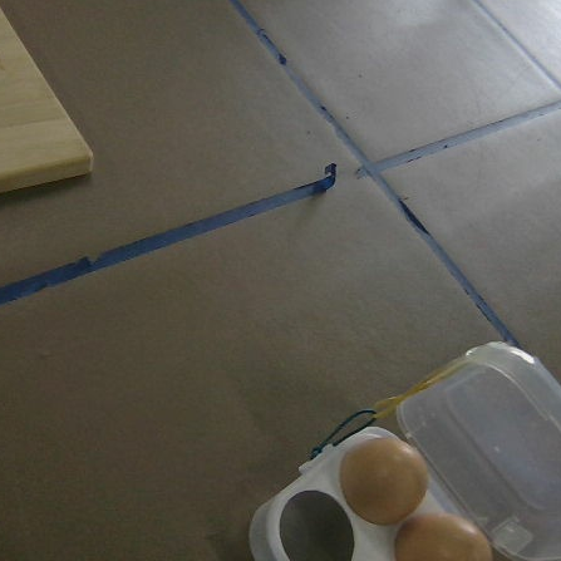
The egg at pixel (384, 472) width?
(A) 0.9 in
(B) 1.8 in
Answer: B
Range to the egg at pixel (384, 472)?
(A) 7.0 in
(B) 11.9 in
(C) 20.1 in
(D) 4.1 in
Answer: B
